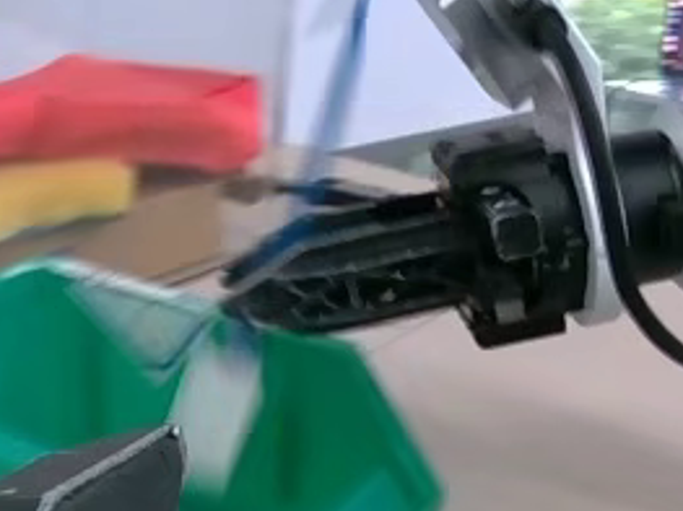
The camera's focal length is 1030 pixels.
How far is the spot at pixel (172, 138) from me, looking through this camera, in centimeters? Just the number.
55.7
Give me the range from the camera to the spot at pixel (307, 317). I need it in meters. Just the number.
0.315
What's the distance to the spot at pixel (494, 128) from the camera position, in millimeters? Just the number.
308
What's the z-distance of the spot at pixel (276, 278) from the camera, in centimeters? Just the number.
31.0
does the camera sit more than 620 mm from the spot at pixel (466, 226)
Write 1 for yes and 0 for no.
0
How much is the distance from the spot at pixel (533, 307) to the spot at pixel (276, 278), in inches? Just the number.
3.0
